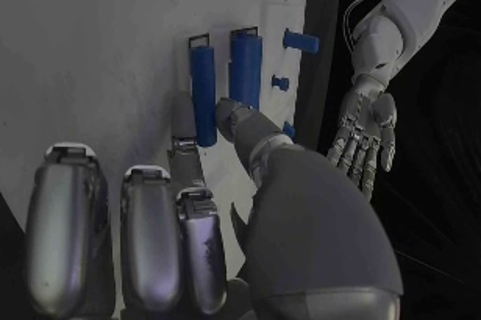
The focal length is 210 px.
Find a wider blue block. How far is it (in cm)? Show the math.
Pixel: (244, 67)
Edges: (230, 68), (262, 69)
Size in pixels = √((262 − 230)² + (69 − 68)²) = 32 px
Physical size ≈ 2.4 cm
Depth = focal length × physical size / size in pixels = 210 × 2.4 / 32 = 15.8 cm
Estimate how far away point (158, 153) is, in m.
0.138
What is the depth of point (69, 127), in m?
0.086
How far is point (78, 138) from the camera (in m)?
0.091
